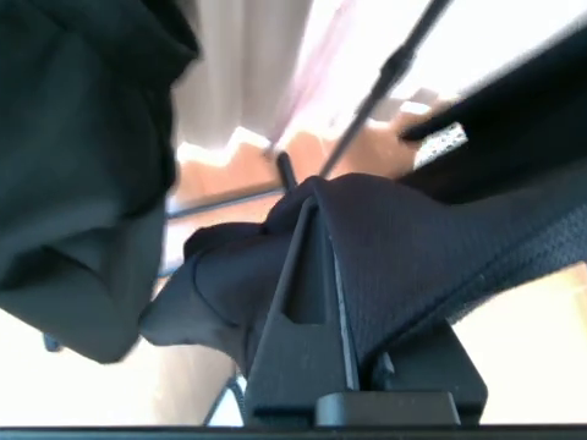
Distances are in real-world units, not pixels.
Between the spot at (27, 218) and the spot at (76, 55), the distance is 0.092 meters.
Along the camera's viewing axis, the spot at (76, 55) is 0.218 meters out.
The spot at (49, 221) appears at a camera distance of 0.228 meters.
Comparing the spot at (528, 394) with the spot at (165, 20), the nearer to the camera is the spot at (165, 20).
